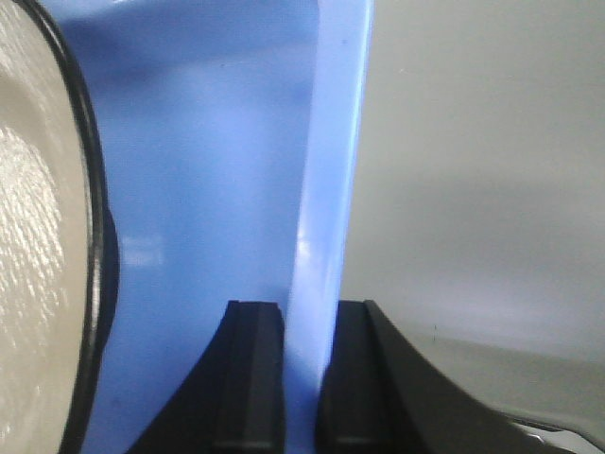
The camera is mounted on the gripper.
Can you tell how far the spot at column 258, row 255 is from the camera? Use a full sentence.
The distance between the lens and the spot at column 258, row 255 is 8.1 inches.
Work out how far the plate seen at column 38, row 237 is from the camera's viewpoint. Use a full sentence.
In camera coordinates, the plate seen at column 38, row 237 has a depth of 6.3 inches.
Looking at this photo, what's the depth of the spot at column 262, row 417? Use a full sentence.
Looking through the camera, the spot at column 262, row 417 is about 2.8 inches away.
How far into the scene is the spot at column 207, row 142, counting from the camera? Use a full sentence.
From the look of it, the spot at column 207, row 142 is 8.7 inches from the camera.
